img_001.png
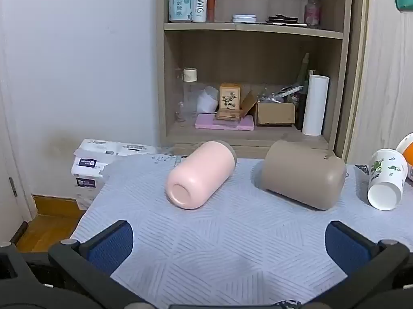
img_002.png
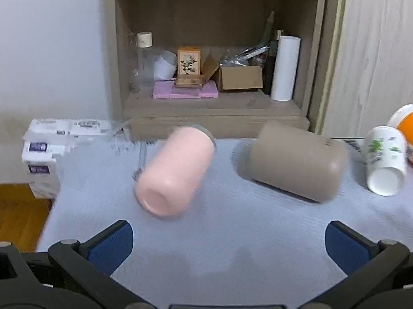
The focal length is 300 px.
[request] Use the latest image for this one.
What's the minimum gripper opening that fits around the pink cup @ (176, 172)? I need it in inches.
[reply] Maybe 2.3 inches.
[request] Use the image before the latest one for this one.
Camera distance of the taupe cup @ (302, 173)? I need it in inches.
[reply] 15.1 inches from the camera.
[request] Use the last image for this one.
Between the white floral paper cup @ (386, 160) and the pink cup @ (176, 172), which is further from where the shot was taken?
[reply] Farther: the white floral paper cup
